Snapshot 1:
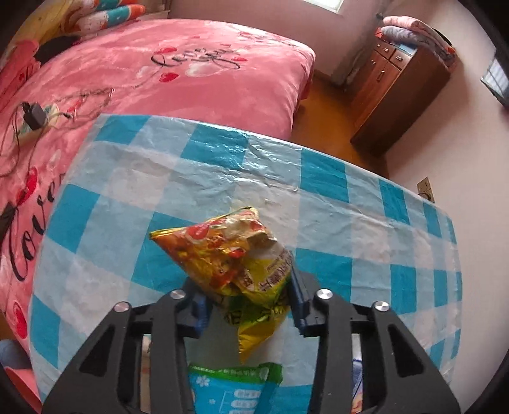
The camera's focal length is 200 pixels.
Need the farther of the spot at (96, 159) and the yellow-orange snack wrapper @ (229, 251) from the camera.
spot at (96, 159)
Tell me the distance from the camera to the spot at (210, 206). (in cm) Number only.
14.9
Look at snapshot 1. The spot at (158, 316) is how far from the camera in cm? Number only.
6.1
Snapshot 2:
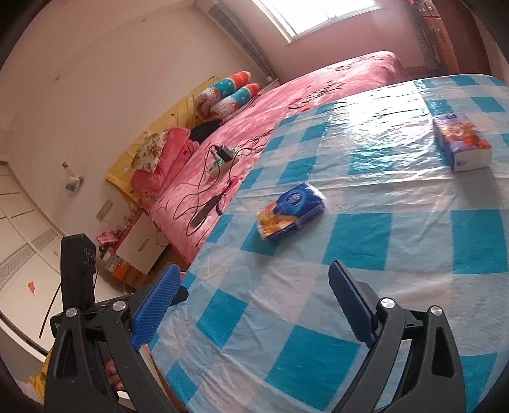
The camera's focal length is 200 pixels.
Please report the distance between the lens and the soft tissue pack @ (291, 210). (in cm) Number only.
21.1
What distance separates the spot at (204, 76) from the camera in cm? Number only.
214.0
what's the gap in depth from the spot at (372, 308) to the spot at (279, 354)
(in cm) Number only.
5.7
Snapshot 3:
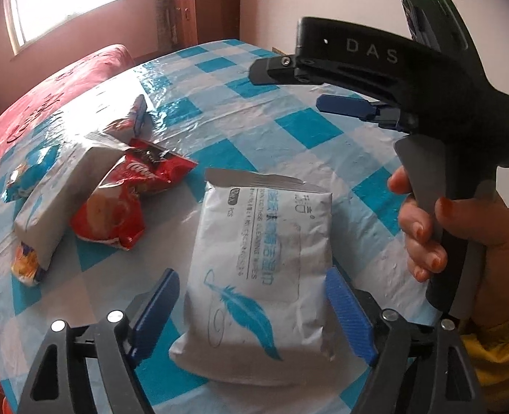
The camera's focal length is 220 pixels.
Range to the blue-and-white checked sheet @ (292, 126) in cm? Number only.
22.6
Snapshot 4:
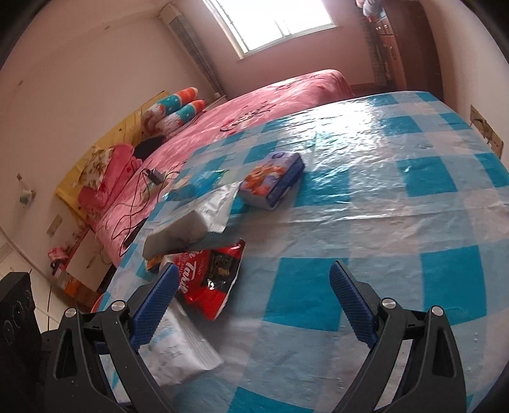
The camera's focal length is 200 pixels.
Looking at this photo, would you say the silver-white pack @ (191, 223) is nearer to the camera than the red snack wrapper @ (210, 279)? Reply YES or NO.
NO
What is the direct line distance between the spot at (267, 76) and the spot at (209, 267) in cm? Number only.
280.9
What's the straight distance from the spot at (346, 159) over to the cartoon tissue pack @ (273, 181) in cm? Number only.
9.5
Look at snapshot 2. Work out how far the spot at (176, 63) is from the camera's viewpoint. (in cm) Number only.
189.0
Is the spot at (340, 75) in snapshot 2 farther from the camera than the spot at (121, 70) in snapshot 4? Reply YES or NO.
NO
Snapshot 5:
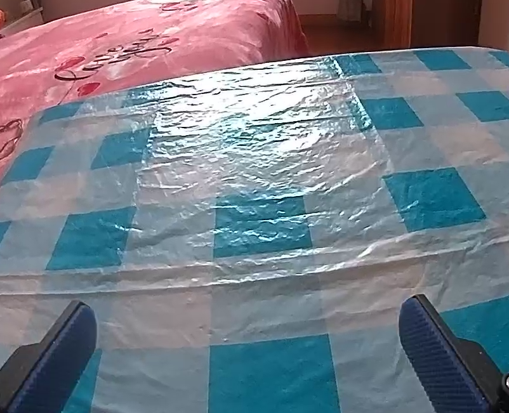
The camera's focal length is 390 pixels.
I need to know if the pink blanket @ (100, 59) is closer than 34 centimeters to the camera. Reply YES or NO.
NO
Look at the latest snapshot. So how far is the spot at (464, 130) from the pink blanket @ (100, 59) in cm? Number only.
83.3
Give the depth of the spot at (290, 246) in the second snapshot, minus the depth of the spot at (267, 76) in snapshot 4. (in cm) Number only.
-203.3
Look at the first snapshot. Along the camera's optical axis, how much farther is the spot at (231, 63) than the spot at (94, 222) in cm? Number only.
33.7
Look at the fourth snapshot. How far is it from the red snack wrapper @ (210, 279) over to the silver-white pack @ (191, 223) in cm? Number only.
5.9
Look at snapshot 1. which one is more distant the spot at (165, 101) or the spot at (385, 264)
spot at (165, 101)
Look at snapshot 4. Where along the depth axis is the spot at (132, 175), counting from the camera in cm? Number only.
152.3
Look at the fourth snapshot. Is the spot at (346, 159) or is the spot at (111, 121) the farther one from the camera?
spot at (111, 121)
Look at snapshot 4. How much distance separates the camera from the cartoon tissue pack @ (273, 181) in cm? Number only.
19.9
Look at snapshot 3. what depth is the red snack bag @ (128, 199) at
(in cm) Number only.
13.9
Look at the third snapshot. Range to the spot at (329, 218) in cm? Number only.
13.8
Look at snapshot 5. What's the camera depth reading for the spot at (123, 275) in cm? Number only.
21.9
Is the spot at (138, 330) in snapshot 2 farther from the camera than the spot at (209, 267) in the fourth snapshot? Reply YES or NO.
NO
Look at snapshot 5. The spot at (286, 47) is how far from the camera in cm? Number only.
120.5
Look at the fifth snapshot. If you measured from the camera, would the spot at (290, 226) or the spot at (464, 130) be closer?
spot at (290, 226)
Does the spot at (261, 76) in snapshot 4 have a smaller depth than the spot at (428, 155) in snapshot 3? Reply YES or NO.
NO
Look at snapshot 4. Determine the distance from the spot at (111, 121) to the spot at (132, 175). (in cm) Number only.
92.1
